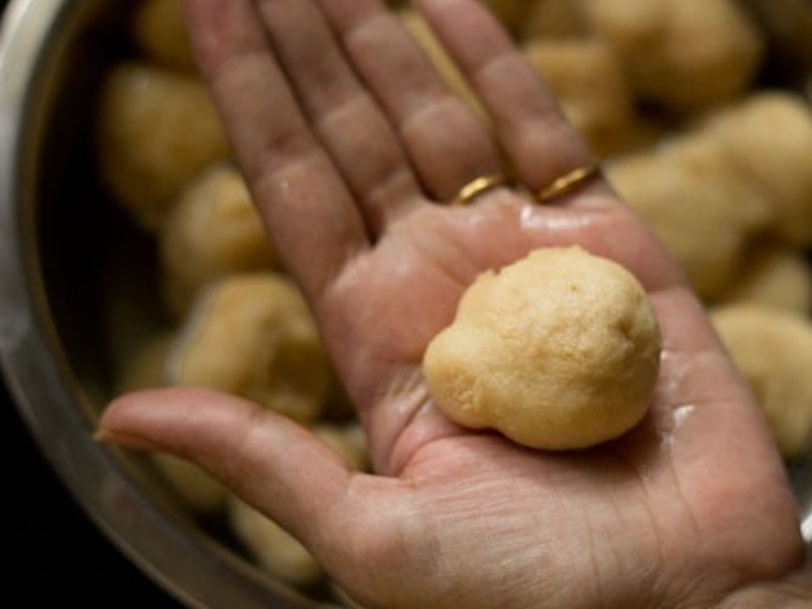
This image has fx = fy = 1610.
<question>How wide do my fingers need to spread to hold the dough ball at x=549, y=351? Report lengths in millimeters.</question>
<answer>41 millimeters</answer>
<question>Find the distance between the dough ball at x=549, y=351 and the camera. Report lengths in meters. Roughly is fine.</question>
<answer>0.33 meters</answer>
